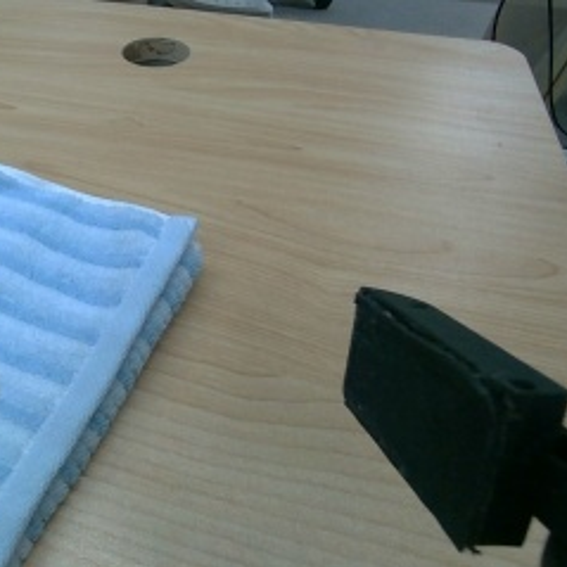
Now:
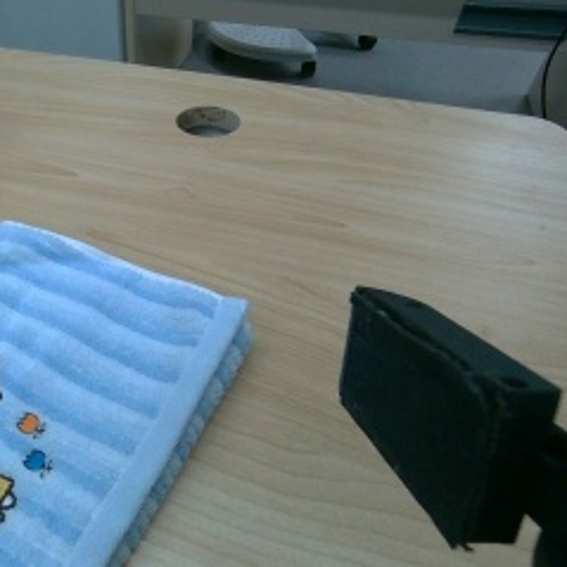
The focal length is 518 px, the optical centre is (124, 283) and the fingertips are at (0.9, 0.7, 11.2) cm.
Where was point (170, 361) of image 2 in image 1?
[112, 285]
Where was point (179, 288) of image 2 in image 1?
[121, 209]
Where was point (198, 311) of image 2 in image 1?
[141, 232]
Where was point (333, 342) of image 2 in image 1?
[289, 264]
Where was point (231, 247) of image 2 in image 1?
[180, 174]
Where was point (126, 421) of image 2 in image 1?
[63, 349]
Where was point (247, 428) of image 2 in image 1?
[199, 354]
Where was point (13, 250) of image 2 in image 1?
out of view
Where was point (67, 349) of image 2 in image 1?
out of view
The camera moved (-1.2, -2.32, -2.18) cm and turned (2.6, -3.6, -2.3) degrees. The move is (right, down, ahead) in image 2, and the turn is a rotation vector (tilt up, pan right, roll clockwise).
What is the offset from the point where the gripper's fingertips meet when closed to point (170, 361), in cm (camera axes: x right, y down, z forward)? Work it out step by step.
Same point in image 1: (112, 285)
Lens distortion: small
With the camera's turn undone = (112, 285) rotated by (-2.6, 3.6, 2.3) degrees = (144, 309)
Disparity in y = 309 − 361 = -52 px
Pixels from centre = 309 − 283 = 26 px
Depth = (focal length × move down − pixels from centre × move ahead) / disparity = (518 × (-2.32) − 26 × (-2.18)) / (-52) = (-1201.76 − (-56.68)) / (-52) = -1145.08 / (-52) = 22.0 cm
Right of the camera = (x − centre x) × depth / focal length = (170 − 124) × 22.0 / 518 = 2.0 cm
Down from the camera = (y − centre y) × depth / focal length = (361 − 283) × 22.0 / 518 = 3.3 cm
Offset = (right, down, depth) − fingertips = (2.0, 3.3, 22.0) − (0.9, 0.7, 11.2) = (1.1, 2.6, 10.8) cm
Between the fingers? no
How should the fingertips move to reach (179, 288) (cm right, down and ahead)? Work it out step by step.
Same point in image 1: (121, 209)
Lens distortion: small
With the camera's turn undone = (121, 209) rotated by (-2.6, 3.6, 2.3) degrees = (156, 233)
Disparity in y = 233 − 288 = -55 px
Pixels from centre = 233 − 283 = -50 px
Depth = (focal length × move down − pixels from centre × move ahead) / disparity = (518 × (-2.32) − (-50) × (-2.18)) / (-55) = (-1201.76 − 109) / (-55) = -1310.76 / (-55) = 23.8 cm
Right of the camera = (x − centre x) × depth / focal length = (179 − 124) × 23.8 / 518 = 2.5 cm
Down from the camera = (y − centre y) × depth / focal length = (288 − 283) × 23.8 / 518 = 0.2 cm
Offset = (right, down, depth) − fingertips = (2.5, 0.2, 23.8) − (0.9, 0.7, 11.2) = (1.6, -0.5, 12.6) cm
Between the fingers? no
